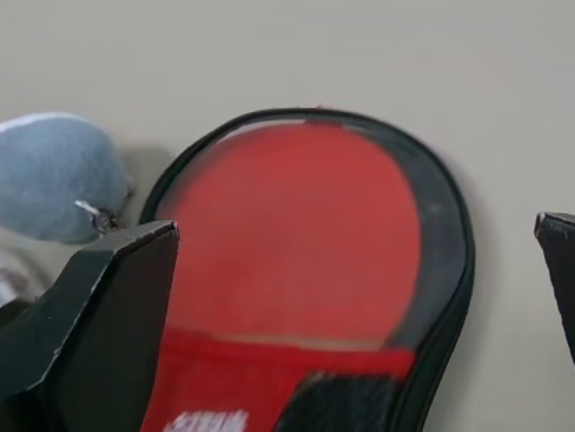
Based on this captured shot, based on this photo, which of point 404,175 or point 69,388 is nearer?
point 69,388

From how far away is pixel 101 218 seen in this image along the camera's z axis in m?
0.295

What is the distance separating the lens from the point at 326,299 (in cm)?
25.3

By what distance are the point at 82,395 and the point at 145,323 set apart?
0.021 meters

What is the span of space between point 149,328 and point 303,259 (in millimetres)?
184

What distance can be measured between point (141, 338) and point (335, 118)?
10.12 inches

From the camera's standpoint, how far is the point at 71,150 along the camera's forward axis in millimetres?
287

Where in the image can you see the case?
(300, 216)

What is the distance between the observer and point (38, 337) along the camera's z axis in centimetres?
6.4

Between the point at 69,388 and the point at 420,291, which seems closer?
the point at 69,388

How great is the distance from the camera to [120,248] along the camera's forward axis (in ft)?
0.262

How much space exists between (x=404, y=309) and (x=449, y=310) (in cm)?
1.9

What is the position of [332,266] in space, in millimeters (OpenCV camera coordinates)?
(22, 24, 263)

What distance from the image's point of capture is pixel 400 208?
0.275 m

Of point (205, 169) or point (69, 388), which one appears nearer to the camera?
point (69, 388)

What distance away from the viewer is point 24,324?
0.218ft

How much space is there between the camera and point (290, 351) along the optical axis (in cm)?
23.8

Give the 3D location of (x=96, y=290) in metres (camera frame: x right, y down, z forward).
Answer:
(-0.024, 0.009, 0.071)
